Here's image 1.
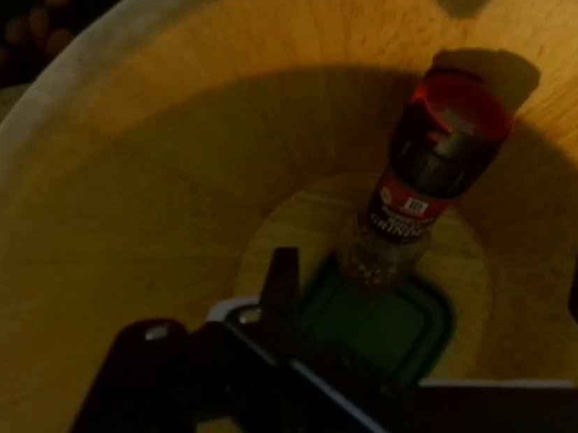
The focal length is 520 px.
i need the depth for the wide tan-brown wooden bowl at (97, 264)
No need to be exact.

Approximately 20 centimetres.

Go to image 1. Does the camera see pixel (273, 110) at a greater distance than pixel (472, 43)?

Yes.

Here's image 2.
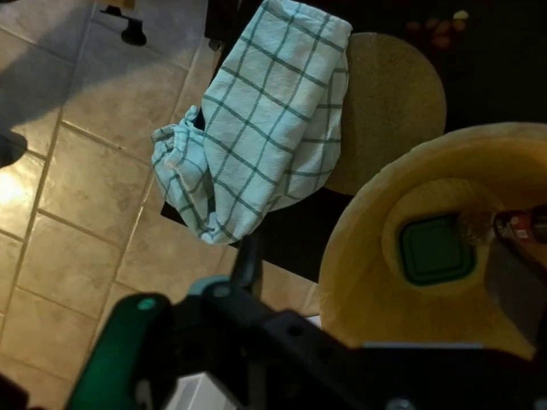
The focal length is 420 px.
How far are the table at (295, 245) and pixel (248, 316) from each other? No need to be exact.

Somewhere around 44 centimetres.

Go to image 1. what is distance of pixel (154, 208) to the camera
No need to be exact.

Maybe 22 centimetres.

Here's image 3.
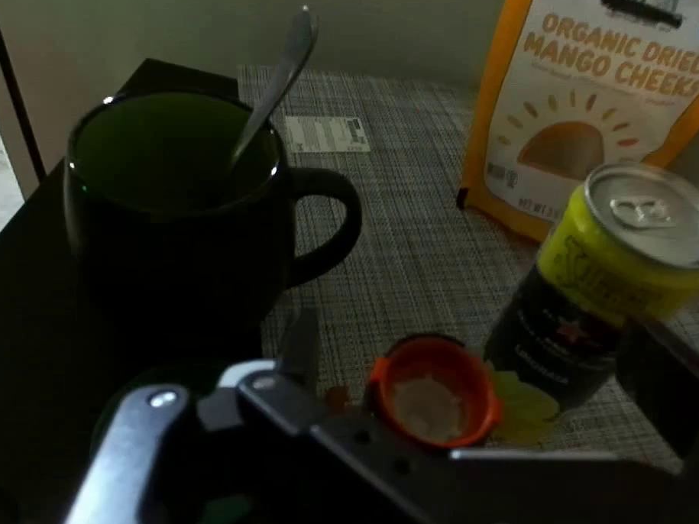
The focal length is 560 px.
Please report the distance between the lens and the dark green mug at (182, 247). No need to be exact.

It's roughly 22 centimetres from the lens.

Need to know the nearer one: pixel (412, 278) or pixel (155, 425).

Pixel (155, 425) sits closer.

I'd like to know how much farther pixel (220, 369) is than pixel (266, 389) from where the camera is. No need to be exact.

It's 17 centimetres deeper.

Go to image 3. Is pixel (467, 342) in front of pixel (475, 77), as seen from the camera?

Yes.

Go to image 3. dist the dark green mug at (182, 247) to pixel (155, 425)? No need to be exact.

Somewhere around 13 centimetres.

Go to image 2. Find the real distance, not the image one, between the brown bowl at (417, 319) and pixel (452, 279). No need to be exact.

Somewhere around 7 centimetres.

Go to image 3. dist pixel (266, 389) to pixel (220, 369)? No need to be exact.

18 centimetres or so.

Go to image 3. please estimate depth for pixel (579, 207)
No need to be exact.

Somewhere near 20 centimetres.

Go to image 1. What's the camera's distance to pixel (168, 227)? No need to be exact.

Approximately 23 centimetres.

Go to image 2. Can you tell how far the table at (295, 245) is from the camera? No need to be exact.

53 centimetres from the camera.

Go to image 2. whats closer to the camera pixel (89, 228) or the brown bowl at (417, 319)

The brown bowl at (417, 319), by the look of it.

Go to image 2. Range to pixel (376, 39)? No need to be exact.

It's roughly 45 centimetres from the lens.

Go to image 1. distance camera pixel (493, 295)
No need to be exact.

It's 31 centimetres away.

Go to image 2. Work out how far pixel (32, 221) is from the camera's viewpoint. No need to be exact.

About 145 centimetres.

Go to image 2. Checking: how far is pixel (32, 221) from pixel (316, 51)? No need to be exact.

I get 135 centimetres.

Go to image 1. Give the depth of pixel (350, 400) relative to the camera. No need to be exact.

Depth: 8 centimetres.

